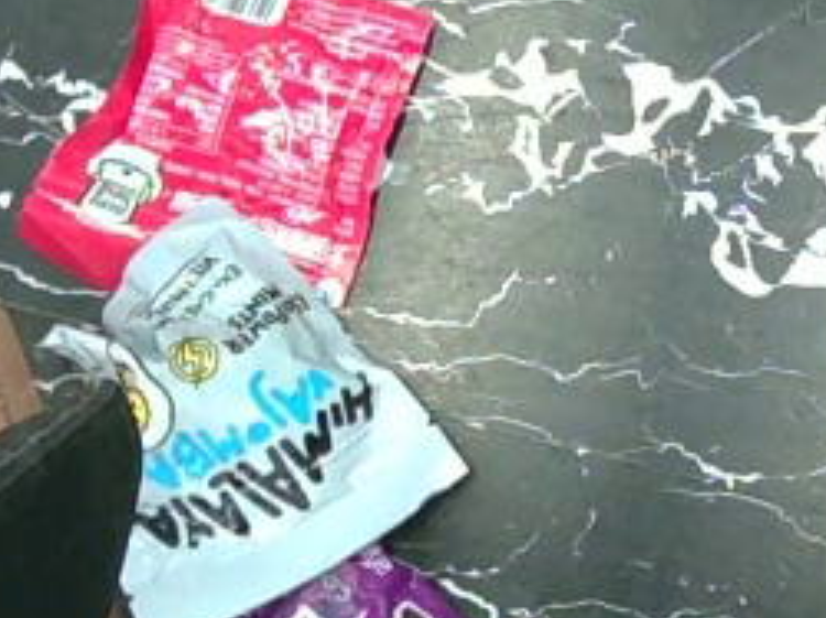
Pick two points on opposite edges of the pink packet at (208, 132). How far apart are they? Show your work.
True size ≈ 7.7 cm
Edges: (107, 101), (375, 184)
Size in pixels = √((375 - 107)² + (184 - 101)²) = 281 px
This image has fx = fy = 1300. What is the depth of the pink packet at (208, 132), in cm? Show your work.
Depth = focal length · true size / size in pixels = 1300 · 7.7 / 281 = 35.6 cm
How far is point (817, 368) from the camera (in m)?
0.357
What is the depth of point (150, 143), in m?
0.353
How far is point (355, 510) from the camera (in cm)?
33.4
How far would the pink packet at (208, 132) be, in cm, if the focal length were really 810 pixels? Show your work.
Depth = focal length · true size / size in pixels = 810 · 7.7 / 281 = 22.2 cm
